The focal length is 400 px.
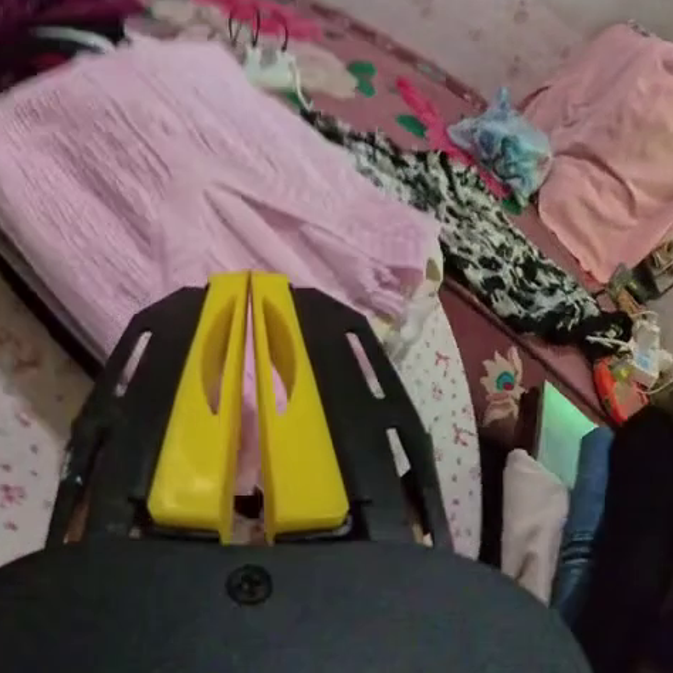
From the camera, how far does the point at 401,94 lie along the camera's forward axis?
1381 mm

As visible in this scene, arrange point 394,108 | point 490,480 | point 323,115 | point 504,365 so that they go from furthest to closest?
1. point 394,108
2. point 323,115
3. point 504,365
4. point 490,480

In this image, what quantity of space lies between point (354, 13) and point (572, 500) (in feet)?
8.298

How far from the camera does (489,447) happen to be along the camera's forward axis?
535 millimetres

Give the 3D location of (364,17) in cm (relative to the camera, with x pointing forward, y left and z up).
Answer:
(187.9, -26.2, 183.5)

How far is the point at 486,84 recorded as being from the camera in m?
1.968

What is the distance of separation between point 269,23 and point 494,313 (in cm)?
138.5

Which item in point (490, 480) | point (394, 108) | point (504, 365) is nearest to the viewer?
point (490, 480)

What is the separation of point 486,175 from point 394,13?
139.0cm

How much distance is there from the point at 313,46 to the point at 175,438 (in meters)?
1.670

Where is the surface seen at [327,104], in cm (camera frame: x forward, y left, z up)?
(101.6, 0.3, 65.6)

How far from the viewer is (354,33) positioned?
167.6 centimetres

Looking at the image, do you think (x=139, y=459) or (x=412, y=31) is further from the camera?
(x=412, y=31)

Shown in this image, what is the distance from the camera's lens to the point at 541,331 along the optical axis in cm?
82.6

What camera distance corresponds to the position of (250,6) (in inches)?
51.54

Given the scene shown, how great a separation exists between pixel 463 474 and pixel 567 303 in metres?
0.560

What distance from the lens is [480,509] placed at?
45.4 cm

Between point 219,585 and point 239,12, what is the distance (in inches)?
70.19

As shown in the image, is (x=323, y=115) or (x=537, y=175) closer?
(x=323, y=115)

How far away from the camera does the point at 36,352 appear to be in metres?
0.291

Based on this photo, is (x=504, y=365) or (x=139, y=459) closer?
(x=139, y=459)

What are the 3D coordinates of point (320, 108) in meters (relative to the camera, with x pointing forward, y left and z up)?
(0.972, 0.023, 0.615)

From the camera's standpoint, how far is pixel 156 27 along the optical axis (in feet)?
2.790
